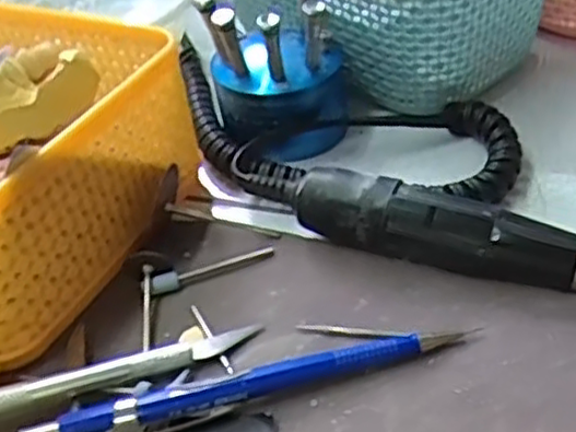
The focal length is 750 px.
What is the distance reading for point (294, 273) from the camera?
282mm

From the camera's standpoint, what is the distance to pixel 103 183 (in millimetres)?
278

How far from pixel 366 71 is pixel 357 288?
126 millimetres

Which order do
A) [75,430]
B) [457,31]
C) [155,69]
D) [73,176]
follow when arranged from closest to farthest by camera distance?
[75,430] → [73,176] → [155,69] → [457,31]

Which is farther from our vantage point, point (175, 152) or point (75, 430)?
point (175, 152)

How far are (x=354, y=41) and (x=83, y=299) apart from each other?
0.539 feet

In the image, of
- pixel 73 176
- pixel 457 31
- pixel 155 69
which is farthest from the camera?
pixel 457 31

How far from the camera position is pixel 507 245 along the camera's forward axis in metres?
0.254

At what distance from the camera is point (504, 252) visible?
25.6cm

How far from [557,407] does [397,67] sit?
0.573ft

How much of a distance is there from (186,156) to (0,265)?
9.9 centimetres

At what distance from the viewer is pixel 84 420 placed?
9.05 inches

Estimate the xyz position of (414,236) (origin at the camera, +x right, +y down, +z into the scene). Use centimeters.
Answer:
(4.6, 0.7, 26.7)

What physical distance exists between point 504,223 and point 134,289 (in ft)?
0.445

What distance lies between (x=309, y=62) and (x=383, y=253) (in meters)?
0.098

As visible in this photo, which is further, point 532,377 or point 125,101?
point 125,101

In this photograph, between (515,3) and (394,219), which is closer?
(394,219)

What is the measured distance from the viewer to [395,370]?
9.51 inches

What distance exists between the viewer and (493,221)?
0.847 feet

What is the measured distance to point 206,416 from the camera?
236 millimetres

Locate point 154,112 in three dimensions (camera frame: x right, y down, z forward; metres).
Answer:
(-0.050, -0.040, 0.297)

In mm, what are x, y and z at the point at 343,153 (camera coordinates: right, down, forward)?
(26, -29, 348)

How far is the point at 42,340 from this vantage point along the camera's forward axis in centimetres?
26.5
